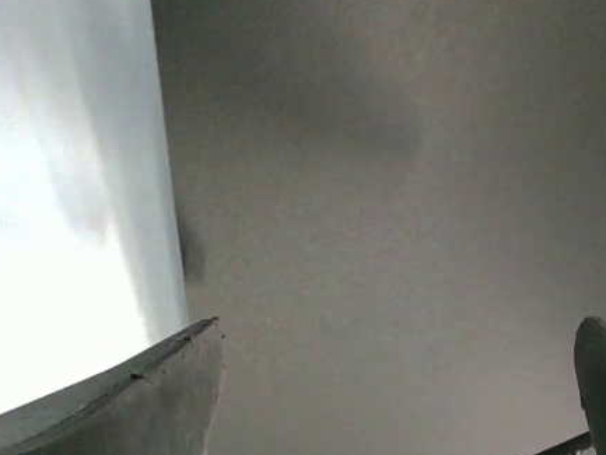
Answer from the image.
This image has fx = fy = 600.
what is distance of the spot at pixel (13, 23) to the camera
Report lengths in centimeters.
14 centimetres
Tell me how far into the scene the spot at pixel (245, 86) sits, measured from the camera. Report lengths in centimeters.
16 centimetres
Work out how far the spot at pixel (503, 346) is from the camera's viewpoint. Report lengths in centimeters.
28 centimetres
